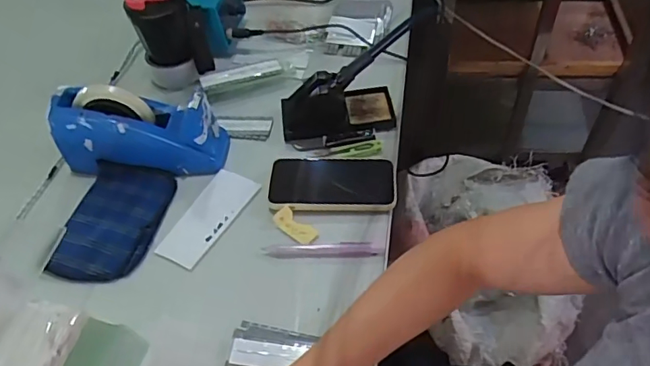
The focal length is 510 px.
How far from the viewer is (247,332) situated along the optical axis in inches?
21.28

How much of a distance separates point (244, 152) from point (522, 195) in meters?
0.65

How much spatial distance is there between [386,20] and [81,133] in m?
0.54

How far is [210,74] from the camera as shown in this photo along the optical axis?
2.639ft

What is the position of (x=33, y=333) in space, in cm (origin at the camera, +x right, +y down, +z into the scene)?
(-28.2, 14.5, 49.9)

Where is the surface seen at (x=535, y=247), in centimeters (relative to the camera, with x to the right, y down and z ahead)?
(16.4, 5.0, 39.6)

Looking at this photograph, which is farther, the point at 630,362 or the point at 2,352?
the point at 2,352

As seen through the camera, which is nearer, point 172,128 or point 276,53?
point 172,128

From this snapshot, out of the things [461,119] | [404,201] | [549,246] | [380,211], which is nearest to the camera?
[549,246]

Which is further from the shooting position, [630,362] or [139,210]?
[139,210]

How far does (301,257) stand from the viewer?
607 mm

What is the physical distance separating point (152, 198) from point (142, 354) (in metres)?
0.21

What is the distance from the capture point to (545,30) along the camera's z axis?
4.942 feet

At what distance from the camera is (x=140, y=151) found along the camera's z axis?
0.68 metres

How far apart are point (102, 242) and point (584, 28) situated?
1543 millimetres

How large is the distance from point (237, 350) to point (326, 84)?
370 mm

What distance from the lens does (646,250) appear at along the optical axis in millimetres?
279

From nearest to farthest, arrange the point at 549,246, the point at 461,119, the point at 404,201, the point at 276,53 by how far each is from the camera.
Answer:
1. the point at 549,246
2. the point at 276,53
3. the point at 404,201
4. the point at 461,119

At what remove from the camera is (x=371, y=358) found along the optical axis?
1.438 feet

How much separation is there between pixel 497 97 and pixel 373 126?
38.62 inches

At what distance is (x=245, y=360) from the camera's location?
51.8 centimetres

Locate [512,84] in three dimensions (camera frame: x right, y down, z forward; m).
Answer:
(0.566, -0.296, 1.536)

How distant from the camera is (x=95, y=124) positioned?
661mm
